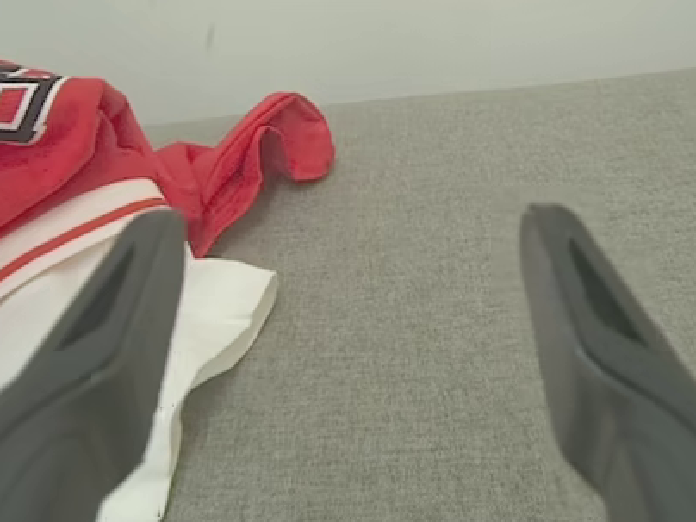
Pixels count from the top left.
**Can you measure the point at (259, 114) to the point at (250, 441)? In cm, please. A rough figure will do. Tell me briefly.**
15 cm

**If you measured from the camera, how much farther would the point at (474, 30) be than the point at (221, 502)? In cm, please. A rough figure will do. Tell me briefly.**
Roughly 35 cm farther from the camera.

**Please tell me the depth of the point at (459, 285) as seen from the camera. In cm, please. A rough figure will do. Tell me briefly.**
Depth: 28 cm.

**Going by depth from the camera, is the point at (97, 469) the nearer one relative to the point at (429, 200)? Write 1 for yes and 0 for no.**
1

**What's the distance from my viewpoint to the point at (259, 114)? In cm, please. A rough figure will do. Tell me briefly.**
Maybe 34 cm.

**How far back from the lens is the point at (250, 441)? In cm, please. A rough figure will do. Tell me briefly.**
Somewhere near 24 cm.

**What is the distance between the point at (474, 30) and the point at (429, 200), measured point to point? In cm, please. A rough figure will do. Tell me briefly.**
Best guess: 28 cm.

